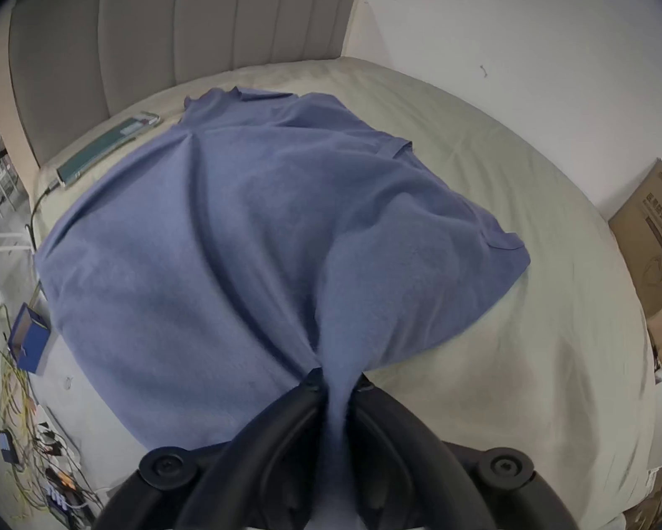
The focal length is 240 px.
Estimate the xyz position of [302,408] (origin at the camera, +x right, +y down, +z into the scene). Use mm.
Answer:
(-10, 50, 73)

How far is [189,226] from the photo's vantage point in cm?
14.5

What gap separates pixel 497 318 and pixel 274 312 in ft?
0.560

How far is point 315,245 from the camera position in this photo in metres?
0.156

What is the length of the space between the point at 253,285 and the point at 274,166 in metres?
0.106

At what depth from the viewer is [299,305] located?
135mm

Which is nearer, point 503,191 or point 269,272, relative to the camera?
point 269,272

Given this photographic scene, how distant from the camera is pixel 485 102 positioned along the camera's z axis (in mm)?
690

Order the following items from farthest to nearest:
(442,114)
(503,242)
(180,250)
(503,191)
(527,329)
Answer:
(442,114), (503,191), (503,242), (527,329), (180,250)

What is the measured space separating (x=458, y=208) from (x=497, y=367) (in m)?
0.124

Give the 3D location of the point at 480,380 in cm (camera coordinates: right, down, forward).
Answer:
(10.2, 7.9, 12.9)

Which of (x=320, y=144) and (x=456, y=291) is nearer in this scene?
(x=456, y=291)

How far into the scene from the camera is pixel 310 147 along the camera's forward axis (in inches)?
7.70

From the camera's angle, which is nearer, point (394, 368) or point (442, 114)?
point (394, 368)

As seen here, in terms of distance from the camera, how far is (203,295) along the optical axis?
0.125m

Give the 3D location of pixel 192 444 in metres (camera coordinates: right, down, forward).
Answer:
(-0.070, 0.089, 0.083)

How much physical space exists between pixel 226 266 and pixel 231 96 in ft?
1.003

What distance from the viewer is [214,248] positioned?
0.147m

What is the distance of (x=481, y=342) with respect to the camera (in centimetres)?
14.6

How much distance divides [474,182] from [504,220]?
6.9 cm

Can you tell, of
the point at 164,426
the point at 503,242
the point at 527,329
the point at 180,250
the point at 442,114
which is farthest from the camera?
the point at 442,114

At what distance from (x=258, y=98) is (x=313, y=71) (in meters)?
0.292

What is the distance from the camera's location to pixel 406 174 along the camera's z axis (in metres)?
0.172
